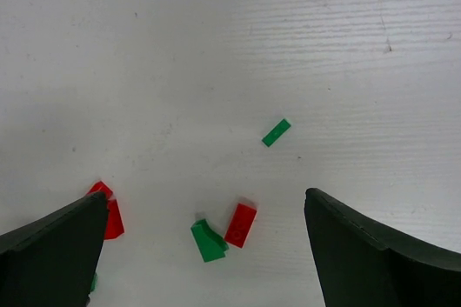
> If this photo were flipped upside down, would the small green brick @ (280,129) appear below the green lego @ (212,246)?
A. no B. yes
B
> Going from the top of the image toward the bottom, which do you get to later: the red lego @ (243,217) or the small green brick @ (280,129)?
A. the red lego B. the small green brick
A
